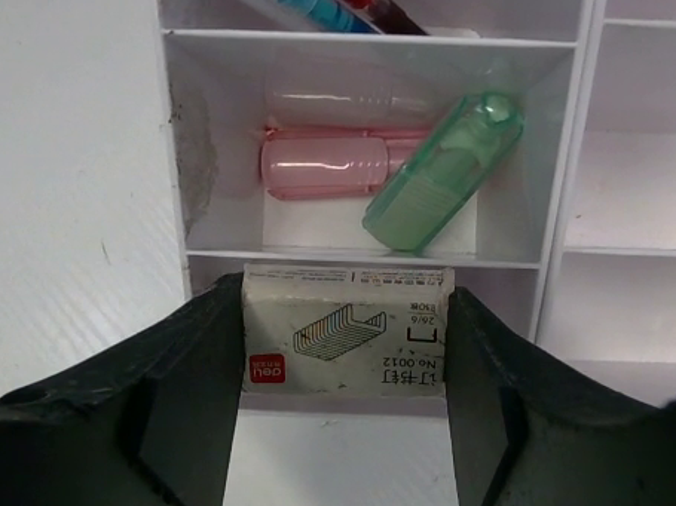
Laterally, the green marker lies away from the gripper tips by 31 millimeters to the right.
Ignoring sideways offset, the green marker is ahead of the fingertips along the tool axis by 49 millimeters.
